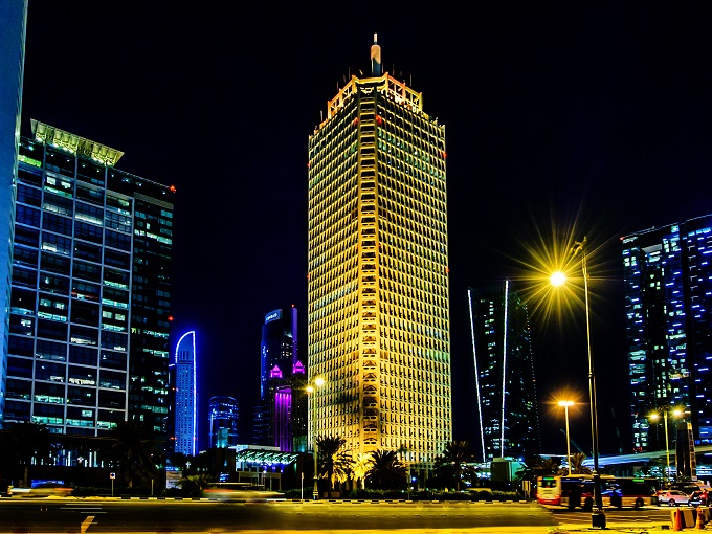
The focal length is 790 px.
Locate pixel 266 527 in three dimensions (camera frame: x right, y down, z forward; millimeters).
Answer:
(-3641, 10596, 32207)

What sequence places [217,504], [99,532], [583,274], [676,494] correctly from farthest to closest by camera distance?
[676,494] > [217,504] > [583,274] > [99,532]

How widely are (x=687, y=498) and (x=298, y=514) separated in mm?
39650

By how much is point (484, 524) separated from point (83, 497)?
44.1 m

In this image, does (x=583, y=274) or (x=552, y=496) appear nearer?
(x=583, y=274)

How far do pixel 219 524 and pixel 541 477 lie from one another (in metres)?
34.7

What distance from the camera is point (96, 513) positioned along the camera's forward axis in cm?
3798

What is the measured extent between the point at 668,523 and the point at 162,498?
39456 millimetres

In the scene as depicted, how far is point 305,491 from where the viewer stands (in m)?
78.9

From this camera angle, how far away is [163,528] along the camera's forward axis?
30334 millimetres

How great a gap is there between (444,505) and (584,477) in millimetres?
12206

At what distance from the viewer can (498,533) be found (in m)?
30.9

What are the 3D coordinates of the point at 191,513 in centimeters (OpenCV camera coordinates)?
(-818, 1225, 3933)

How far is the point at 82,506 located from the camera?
4553cm

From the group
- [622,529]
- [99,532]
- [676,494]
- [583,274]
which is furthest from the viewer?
[676,494]

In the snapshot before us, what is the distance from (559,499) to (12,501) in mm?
37768

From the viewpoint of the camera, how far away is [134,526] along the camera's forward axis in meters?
31.0

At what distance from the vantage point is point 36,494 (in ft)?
215

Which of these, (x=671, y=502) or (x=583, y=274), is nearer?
(x=583, y=274)

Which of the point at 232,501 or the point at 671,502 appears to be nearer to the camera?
the point at 232,501

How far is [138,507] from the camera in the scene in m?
45.0

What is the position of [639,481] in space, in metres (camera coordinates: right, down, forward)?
(23.36, 17.66, 64.82)

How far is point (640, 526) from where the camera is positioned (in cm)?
3682
